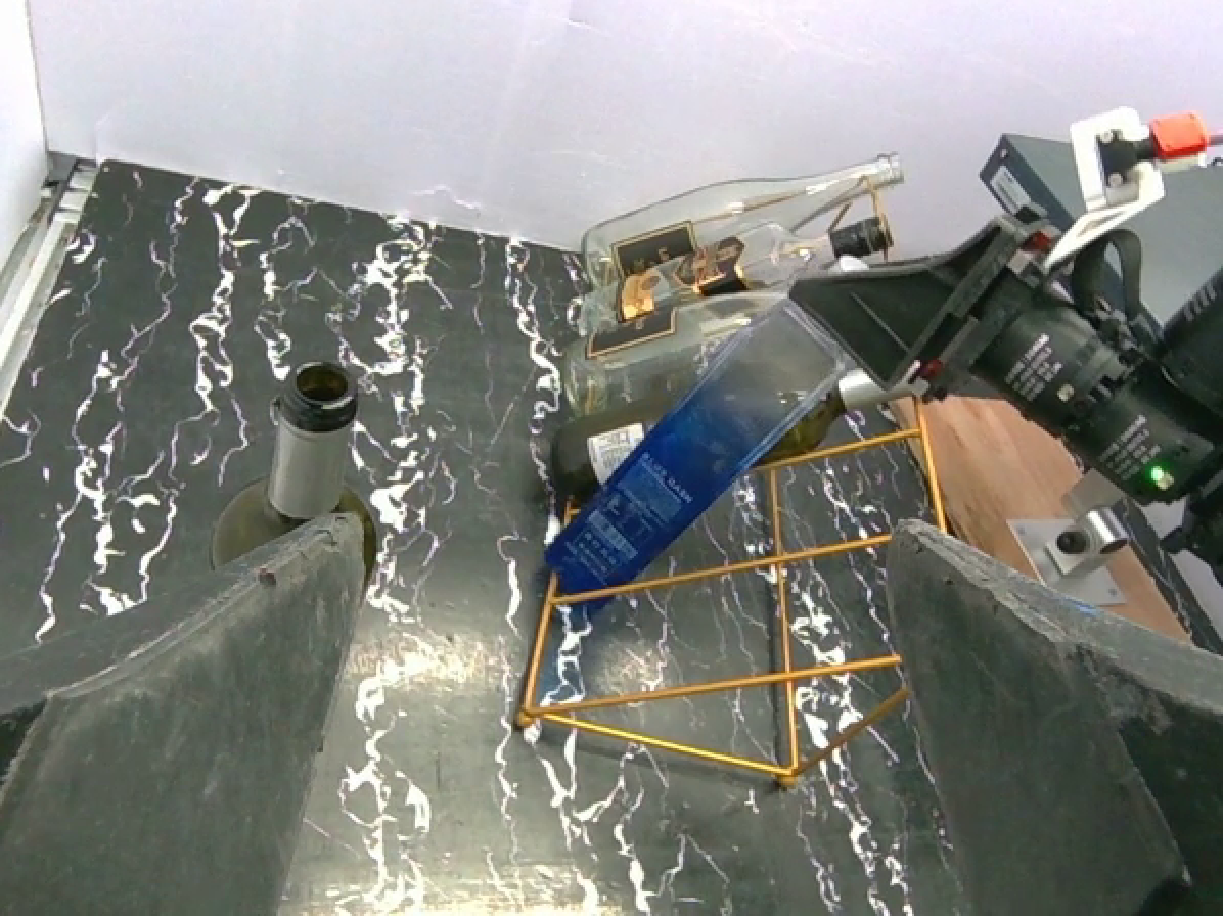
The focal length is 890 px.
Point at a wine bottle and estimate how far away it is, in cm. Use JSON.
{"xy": [712, 211], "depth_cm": 81.0}
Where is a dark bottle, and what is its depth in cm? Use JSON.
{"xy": [303, 491], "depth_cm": 35.8}
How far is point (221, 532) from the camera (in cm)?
38.6
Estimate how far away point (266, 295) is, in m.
0.741
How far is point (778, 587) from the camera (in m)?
0.734
